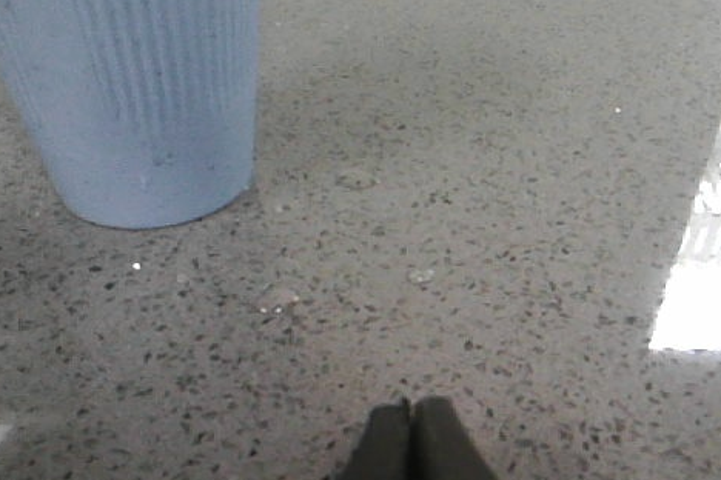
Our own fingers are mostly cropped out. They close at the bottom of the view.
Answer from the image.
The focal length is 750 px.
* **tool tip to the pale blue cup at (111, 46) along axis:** 7.6 cm
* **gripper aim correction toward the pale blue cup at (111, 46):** left by 6.7 cm / up by 5.5 cm
